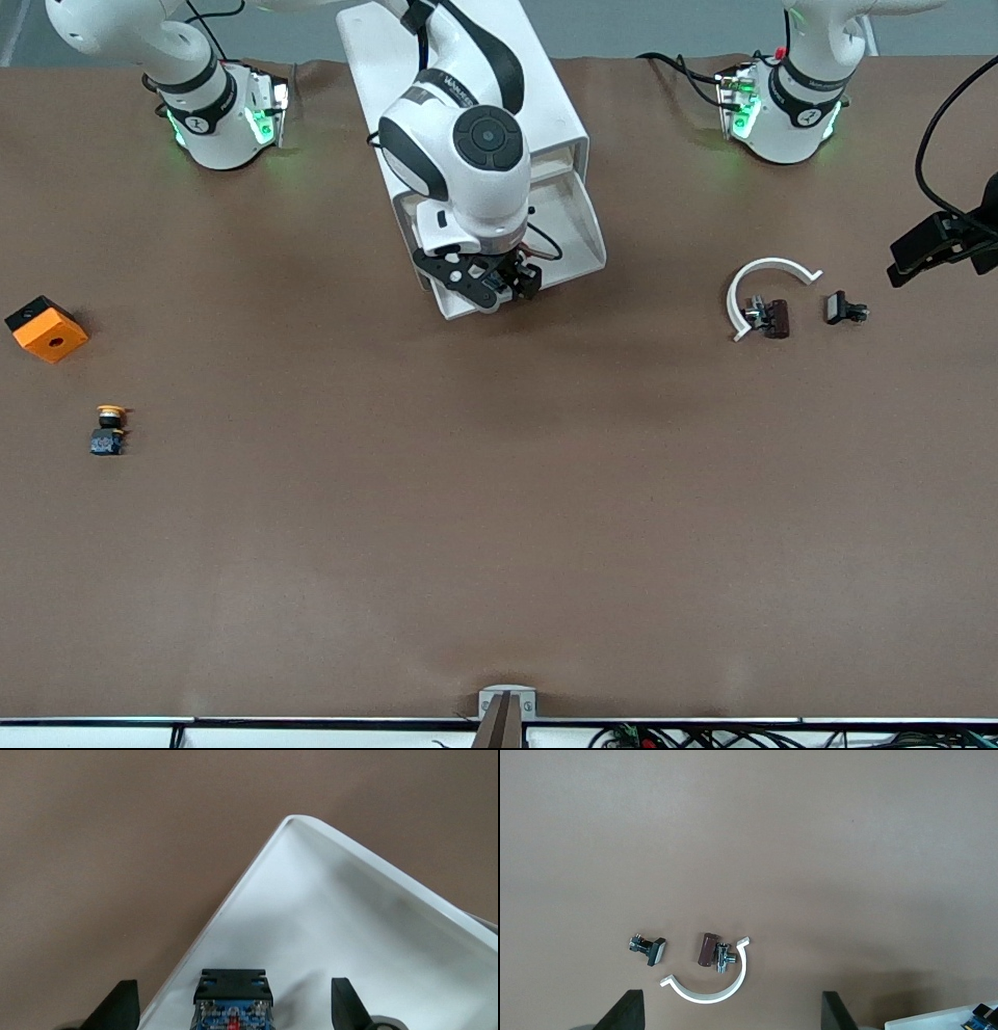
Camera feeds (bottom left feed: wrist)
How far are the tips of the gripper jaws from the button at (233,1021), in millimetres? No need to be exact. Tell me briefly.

It's 24 mm.

